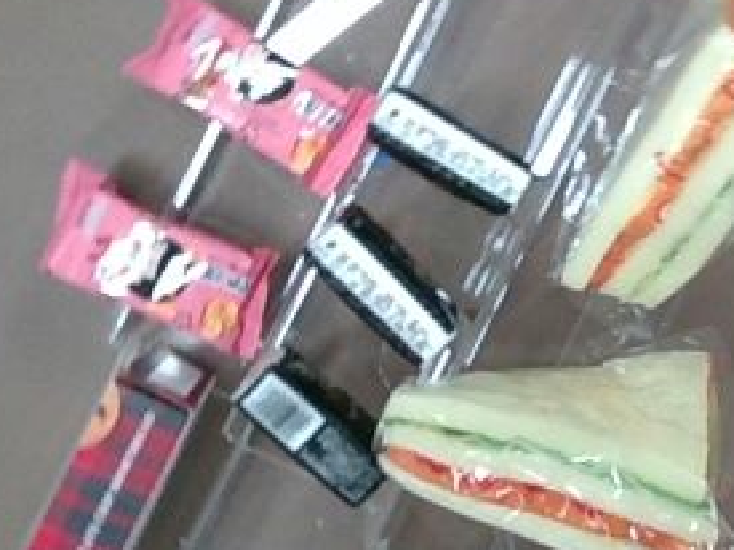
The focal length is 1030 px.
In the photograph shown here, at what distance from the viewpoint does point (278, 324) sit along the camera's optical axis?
58.7 centimetres

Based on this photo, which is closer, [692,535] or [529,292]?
[692,535]

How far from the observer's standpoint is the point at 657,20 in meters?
0.575

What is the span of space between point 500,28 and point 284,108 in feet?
0.462

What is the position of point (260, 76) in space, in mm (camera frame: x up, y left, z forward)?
(100, 52, 522)

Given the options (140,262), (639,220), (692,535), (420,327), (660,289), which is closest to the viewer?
(692,535)

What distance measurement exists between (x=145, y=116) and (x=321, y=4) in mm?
116

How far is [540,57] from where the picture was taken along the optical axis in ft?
1.903

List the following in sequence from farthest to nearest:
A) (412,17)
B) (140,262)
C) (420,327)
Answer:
(412,17)
(140,262)
(420,327)

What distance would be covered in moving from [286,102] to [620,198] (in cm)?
20.0

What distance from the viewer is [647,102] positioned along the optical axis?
15.84 inches

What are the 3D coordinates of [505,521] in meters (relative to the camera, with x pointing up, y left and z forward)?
(-0.097, -0.055, 0.408)

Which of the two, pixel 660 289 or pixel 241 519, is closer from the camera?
pixel 660 289

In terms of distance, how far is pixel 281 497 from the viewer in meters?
0.611

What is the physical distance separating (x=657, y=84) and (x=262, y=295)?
0.243 meters

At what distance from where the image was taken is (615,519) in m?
0.377

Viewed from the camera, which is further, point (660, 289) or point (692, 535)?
point (660, 289)

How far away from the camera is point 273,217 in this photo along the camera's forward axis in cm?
59.5

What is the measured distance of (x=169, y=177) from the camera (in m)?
0.598

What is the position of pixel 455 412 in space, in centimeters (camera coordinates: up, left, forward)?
(-5.4, -3.6, 41.1)

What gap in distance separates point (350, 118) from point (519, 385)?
18.5 cm

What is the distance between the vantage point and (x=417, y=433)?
425 millimetres

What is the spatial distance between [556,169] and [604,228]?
18.4 cm
